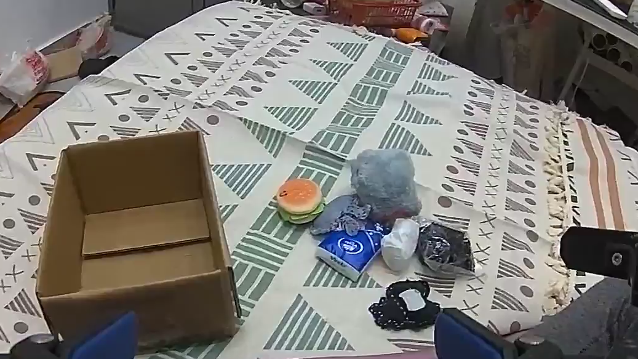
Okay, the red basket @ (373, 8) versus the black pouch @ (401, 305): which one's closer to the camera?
the black pouch
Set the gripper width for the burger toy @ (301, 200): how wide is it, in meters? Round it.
~0.05 m
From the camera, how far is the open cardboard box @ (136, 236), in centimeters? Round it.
~47 cm
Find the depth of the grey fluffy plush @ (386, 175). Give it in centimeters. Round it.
~45 cm
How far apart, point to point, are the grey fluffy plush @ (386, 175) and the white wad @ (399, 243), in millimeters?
~69 mm
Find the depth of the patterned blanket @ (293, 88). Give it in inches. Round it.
~27 in
